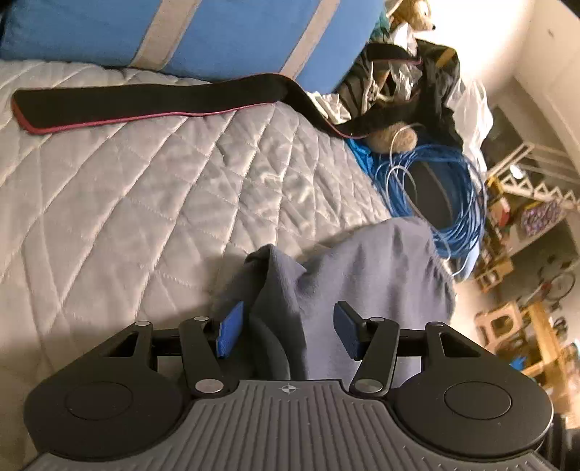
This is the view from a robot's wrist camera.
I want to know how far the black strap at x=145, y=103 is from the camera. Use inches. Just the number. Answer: 8.2
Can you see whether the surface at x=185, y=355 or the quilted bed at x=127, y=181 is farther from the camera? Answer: quilted bed at x=127, y=181
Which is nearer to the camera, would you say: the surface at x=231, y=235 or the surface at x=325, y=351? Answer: surface at x=325, y=351
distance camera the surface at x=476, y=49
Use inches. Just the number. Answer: 56.9
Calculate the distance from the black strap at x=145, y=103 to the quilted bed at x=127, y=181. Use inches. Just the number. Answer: 3.7
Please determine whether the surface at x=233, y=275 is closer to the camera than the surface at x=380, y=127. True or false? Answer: true
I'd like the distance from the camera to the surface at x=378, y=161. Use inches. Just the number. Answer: 20.8
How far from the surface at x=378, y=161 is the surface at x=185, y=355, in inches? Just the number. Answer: 21.5
